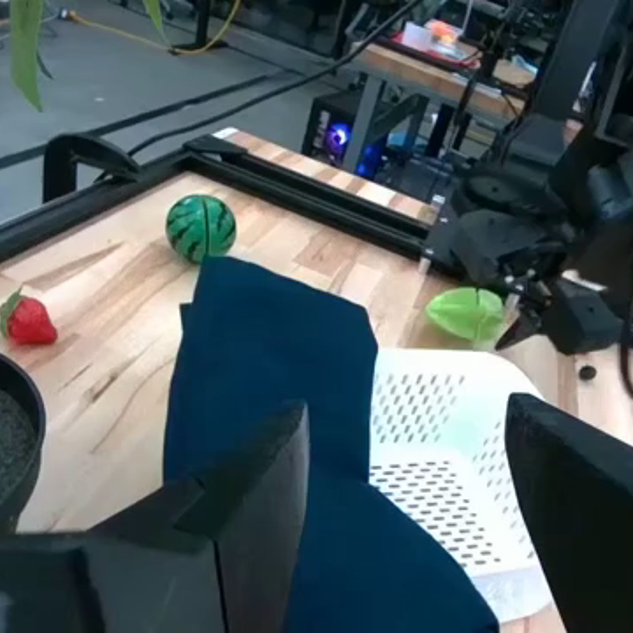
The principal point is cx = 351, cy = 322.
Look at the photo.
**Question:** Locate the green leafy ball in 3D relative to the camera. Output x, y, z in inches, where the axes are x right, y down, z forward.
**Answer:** -5.4, -3.6, 20.0

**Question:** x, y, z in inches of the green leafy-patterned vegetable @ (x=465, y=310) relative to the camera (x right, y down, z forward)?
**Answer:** 4.2, -0.4, 21.3

